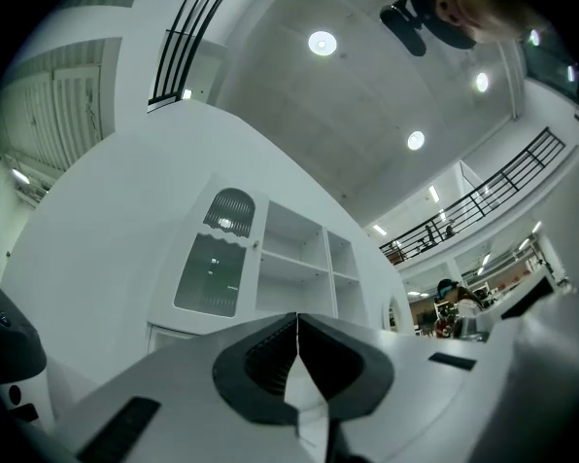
Which lies at a shorter distance from the camera: the surface at (x=318, y=298) or the door at pixel (x=215, y=262)? Answer: The door at pixel (x=215, y=262).
Is it the surface at (x=266, y=266) or the surface at (x=222, y=291) that's farther from the camera? Answer: The surface at (x=266, y=266).
Range to the surface at (x=431, y=258)? Round it. Answer: 309cm.
Is the surface at (x=339, y=270) nearer to the point the photo was taken from than the surface at (x=294, y=137)? Reply YES or NO. Answer: YES.
What distance separates the surface at (x=199, y=330) from the camera? Round it. Answer: 31cm.
